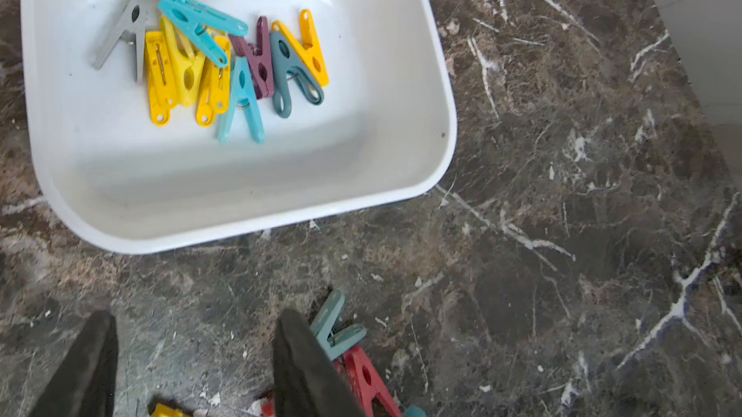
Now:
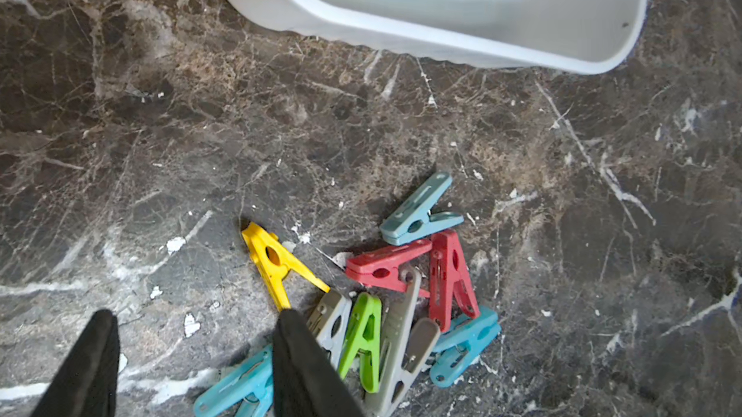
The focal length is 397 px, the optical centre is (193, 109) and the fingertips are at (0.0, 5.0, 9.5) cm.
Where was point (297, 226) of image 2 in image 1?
[205, 391]
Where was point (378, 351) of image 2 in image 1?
out of view
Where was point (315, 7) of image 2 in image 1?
[131, 247]
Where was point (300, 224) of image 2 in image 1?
[207, 388]
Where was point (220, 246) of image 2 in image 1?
out of view
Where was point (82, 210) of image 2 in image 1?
out of view
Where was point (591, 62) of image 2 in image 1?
[419, 184]
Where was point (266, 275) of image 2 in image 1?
out of view
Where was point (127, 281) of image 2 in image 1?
out of view
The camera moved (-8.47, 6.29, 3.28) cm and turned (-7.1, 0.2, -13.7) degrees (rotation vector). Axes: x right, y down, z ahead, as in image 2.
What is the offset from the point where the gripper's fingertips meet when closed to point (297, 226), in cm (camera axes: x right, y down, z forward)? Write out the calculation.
Match in image 1: (205, 391)
Lens distortion: small
Corrected for the turn = (205, 391) rotated by (7.1, -0.2, 13.7) degrees = (146, 318)
Parallax in x = 146 - 297 = -151 px
Pixels from centre = 146 - 193 = -47 px
Depth = (focal length · move right - pixels from centre · move ahead) / parallax = (397 · (-8.47) - (-47) · 3.28) / (-151) = (-3362.59 - (-154.16)) / (-151) = -3208.43 / (-151) = 21.2 cm
Right of the camera ≈ 5.6 cm
Down from the camera ≈ 5.9 cm
From the fingertips = (right, down, depth) - fingertips = (5.6, 5.9, 21.2) - (0.0, 5.0, 9.5) = (5.6, 0.9, 11.7) cm
Is that point where the fingertips would close? no
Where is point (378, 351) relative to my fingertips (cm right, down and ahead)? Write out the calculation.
Match in image 1: out of view, so can't triangulate
Depth ≈ 22.6 cm
Right of the camera ≈ 10.6 cm
Down from the camera ≈ 13.0 cm
From the fingertips = (right, down, depth) - fingertips = (10.6, 13.0, 22.6) - (0.0, 5.0, 9.5) = (10.6, 8.0, 13.1) cm
Is that point where the fingertips would close? no
